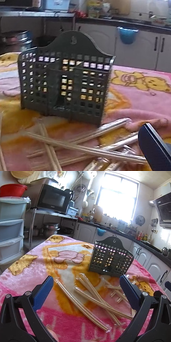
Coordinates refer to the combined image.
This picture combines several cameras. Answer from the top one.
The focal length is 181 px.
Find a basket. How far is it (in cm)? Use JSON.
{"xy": [67, 82], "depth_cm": 33.9}
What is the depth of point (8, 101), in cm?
39.8
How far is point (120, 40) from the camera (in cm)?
158.8
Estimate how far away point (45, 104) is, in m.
0.35
